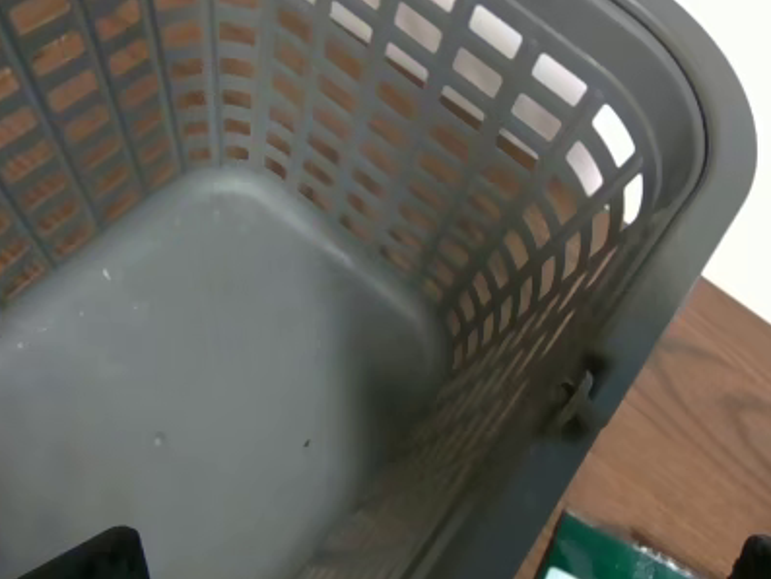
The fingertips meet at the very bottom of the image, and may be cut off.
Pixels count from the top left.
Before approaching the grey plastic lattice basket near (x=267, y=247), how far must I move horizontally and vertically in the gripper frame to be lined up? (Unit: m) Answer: Move 0.127 m left and 0.065 m down.
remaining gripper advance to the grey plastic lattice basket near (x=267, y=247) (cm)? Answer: 37.1 cm or so.
